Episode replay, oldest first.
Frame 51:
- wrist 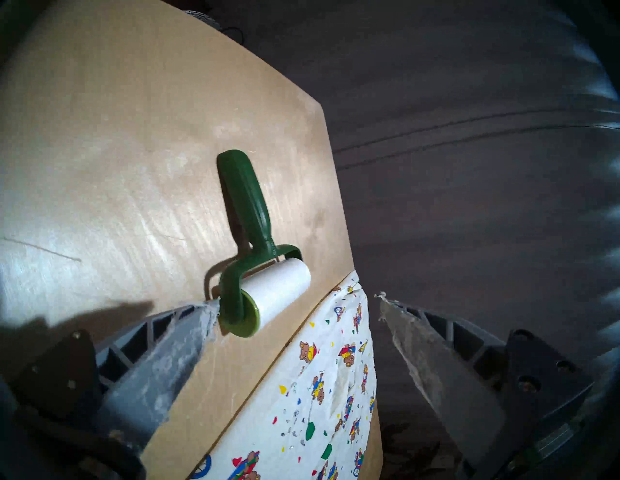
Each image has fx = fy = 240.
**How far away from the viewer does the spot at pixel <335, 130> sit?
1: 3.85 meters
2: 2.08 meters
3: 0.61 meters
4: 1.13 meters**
4: 1.13 meters

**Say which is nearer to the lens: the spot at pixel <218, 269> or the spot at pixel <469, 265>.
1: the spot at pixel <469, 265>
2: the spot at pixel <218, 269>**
2: the spot at pixel <218, 269>

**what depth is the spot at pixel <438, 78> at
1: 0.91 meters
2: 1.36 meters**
1: 0.91 meters

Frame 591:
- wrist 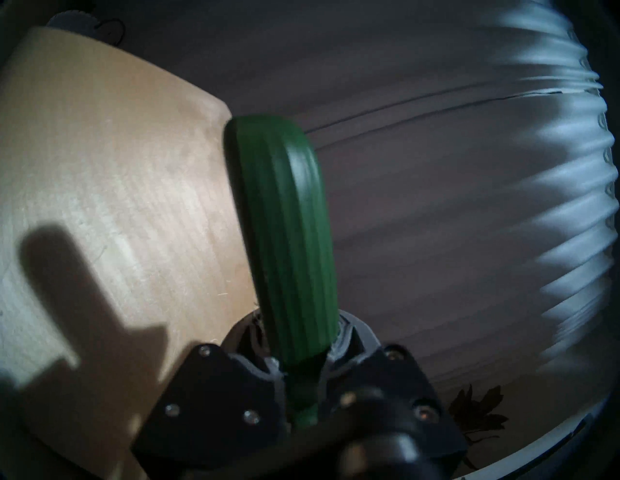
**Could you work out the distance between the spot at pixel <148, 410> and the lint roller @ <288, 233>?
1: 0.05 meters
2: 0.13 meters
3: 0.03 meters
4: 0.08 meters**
2: 0.13 meters

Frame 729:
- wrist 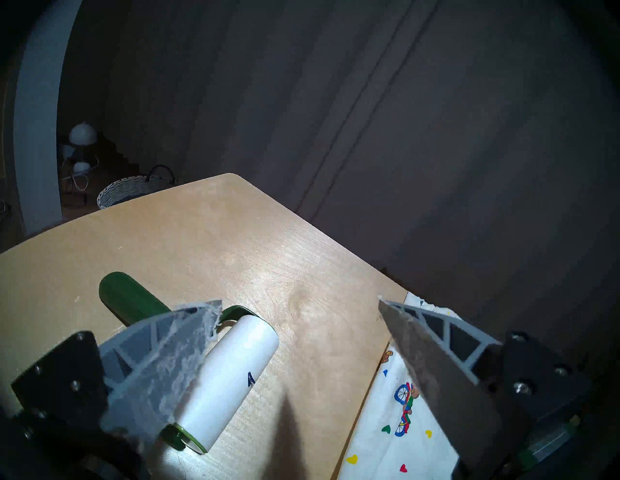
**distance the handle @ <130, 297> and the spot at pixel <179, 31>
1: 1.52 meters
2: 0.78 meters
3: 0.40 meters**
1: 1.52 meters

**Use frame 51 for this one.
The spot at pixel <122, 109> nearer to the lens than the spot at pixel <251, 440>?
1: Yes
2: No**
1: Yes

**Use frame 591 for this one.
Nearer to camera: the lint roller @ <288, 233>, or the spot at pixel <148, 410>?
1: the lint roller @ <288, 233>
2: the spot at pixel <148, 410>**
1: the lint roller @ <288, 233>

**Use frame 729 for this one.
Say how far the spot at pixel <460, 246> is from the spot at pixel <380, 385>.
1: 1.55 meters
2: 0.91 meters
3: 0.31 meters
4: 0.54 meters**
2: 0.91 meters

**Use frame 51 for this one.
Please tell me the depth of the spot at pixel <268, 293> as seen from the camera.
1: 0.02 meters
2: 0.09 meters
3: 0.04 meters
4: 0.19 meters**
4: 0.19 meters

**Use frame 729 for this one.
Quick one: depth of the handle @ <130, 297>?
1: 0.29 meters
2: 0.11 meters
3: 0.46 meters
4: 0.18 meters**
4: 0.18 meters

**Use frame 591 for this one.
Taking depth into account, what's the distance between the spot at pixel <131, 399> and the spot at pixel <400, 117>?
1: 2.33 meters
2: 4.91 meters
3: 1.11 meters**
3: 1.11 meters

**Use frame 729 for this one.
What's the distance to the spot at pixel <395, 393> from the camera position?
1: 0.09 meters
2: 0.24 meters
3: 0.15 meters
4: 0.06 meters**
2: 0.24 meters

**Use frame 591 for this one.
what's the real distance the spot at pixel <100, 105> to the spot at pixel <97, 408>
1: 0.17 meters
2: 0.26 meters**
1: 0.17 meters

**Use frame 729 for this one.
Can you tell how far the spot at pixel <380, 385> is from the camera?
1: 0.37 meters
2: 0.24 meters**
2: 0.24 meters

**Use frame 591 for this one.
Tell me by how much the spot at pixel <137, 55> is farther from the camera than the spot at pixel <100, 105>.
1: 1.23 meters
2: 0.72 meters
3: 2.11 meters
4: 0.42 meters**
2: 0.72 meters

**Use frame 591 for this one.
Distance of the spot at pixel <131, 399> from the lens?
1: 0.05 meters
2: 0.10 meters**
2: 0.10 meters

